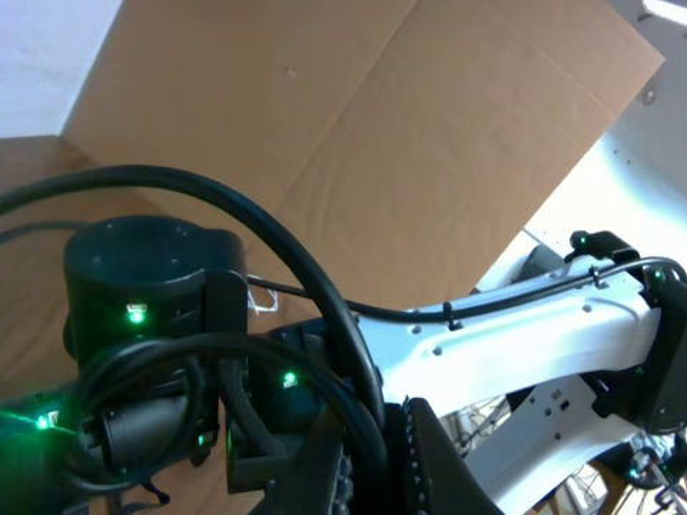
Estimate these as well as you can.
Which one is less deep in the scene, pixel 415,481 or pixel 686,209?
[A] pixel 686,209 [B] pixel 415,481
[B] pixel 415,481
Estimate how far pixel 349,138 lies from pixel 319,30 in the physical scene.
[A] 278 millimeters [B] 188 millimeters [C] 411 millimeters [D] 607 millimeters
[B] 188 millimeters
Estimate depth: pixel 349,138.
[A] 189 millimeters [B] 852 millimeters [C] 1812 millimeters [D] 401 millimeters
[B] 852 millimeters
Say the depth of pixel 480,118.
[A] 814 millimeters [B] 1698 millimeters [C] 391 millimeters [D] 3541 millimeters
[A] 814 millimeters
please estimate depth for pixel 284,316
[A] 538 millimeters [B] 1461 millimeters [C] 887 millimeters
[C] 887 millimeters
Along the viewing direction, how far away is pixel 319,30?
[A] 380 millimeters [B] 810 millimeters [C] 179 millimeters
[B] 810 millimeters
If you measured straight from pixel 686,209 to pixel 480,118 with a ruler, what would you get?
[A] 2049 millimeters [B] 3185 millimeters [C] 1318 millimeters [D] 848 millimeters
[B] 3185 millimeters
